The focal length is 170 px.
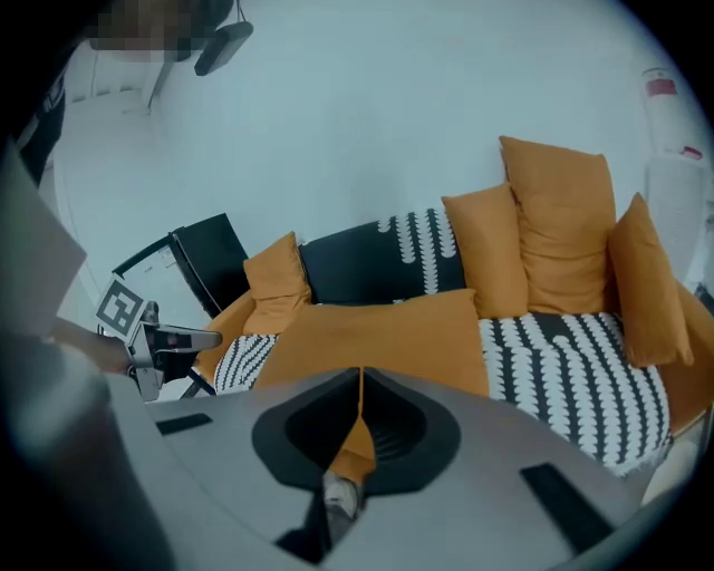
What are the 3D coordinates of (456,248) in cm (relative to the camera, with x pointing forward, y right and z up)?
(48.3, 30.4, 12.1)

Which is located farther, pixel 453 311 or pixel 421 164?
pixel 421 164

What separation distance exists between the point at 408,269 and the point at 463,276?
0.184m

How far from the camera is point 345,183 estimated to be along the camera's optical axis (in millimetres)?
576

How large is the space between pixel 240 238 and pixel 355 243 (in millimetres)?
823

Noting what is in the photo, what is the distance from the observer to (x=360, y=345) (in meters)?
0.332

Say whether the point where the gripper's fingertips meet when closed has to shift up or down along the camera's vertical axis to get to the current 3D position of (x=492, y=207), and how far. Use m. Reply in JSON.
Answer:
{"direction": "up", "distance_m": 0.257}

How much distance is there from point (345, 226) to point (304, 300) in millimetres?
359

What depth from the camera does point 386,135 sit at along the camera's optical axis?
1.443ft

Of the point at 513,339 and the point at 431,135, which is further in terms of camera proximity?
the point at 431,135

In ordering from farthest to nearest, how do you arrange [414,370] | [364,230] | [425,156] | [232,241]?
[232,241], [364,230], [425,156], [414,370]

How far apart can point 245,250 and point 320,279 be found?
648mm

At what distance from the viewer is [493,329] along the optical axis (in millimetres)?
343

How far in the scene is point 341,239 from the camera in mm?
655

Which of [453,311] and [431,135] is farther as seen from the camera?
[431,135]

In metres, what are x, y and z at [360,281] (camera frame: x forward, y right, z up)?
(0.664, 0.002, 0.019)

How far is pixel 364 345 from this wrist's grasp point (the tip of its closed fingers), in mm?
233

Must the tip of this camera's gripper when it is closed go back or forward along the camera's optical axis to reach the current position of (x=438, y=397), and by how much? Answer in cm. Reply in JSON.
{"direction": "back", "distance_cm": 4.1}

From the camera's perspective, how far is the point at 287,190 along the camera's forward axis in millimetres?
661

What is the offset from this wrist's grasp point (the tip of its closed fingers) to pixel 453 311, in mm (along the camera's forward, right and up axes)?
(207, 195, 2)

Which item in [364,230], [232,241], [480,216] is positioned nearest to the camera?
[480,216]

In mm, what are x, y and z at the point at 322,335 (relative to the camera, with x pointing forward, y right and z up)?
(391, -90, -117)

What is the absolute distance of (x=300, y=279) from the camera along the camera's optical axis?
71.2 cm

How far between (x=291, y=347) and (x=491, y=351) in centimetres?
46.4

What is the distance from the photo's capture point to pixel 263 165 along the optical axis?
61.9 centimetres

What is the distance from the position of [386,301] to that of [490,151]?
25.03 inches

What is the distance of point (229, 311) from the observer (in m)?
0.717
